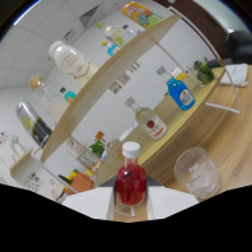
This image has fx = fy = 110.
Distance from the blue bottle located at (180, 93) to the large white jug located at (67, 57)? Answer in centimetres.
22.0
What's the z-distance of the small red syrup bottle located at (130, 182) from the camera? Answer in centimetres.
9.2
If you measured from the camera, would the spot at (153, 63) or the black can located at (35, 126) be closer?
black can located at (35, 126)
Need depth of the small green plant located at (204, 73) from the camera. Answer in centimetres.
17.1
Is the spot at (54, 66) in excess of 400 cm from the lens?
No.
